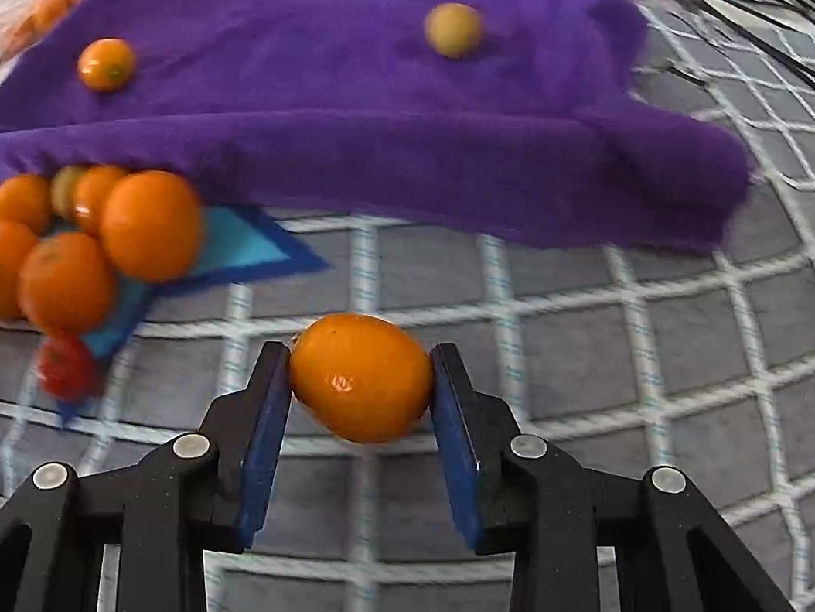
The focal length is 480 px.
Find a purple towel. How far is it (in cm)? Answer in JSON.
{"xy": [288, 80], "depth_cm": 21.8}
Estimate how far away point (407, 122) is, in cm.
14.3
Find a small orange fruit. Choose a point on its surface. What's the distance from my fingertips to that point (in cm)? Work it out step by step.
Where the fingertips would meet: pixel (363, 366), depth ≈ 12.9 cm
Small orange fruit: pixel (360, 373), depth ≈ 10.2 cm
Forward = object depth − fingertip depth = 10.2 − 12.9 = -2.7 cm
Right of the fingertips ≈ -0.1 cm
Down from the fingertips ≈ -0.6 cm
Total distance = √(forward² + right² + down²) = √((-2.7)² + (-0.1)² + (-0.6)²) = 2.8 cm
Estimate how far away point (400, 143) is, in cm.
14.6
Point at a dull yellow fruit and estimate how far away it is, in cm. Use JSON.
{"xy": [451, 28], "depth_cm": 19.8}
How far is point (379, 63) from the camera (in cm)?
21.5
